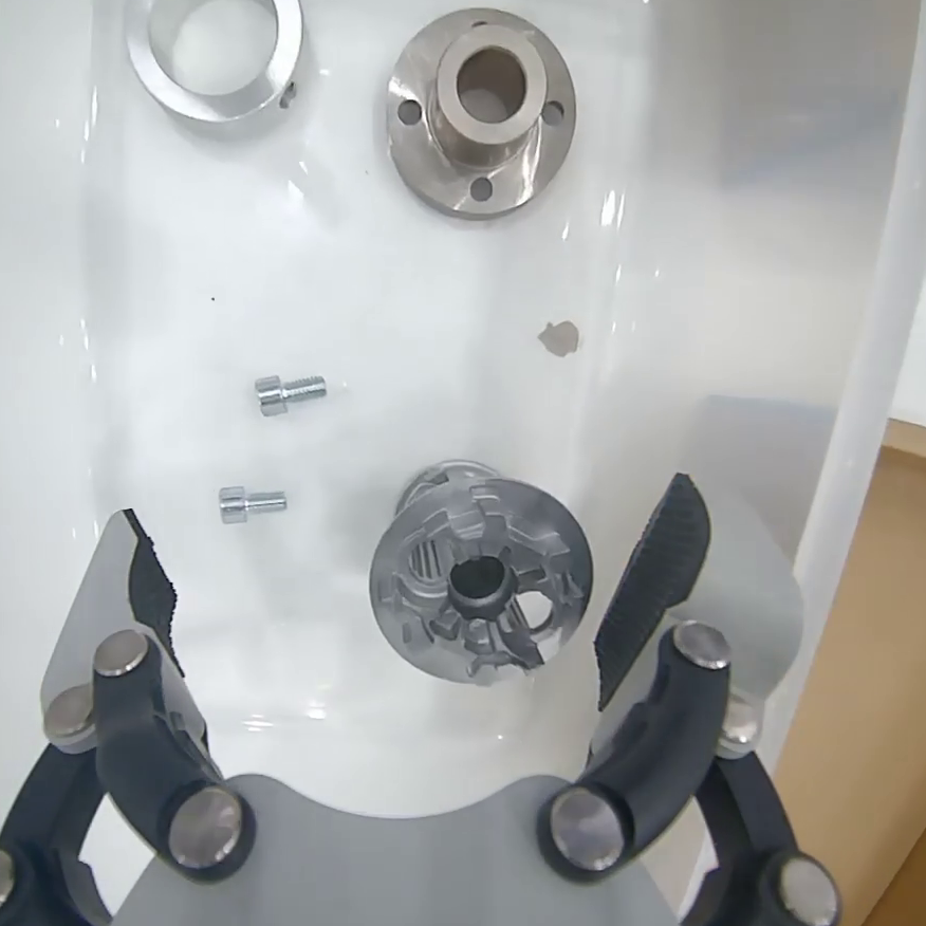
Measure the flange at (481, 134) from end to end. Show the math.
True size ≈ 6.4 cm
Opposite edges: (481, 8), (481, 218)
Size in the image = 218 − 8 = 210 px
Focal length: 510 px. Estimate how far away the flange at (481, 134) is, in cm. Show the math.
Distance from the camera = focal length × true size / size in the image = 510 × 6.4 / 210 = 15.5 cm
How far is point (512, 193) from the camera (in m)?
0.160
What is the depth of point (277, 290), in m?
0.173
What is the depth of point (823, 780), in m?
0.222
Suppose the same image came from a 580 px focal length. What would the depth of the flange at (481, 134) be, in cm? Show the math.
Distance from the camera = focal length × true size / size in the image = 580 × 6.4 / 210 = 17.7 cm
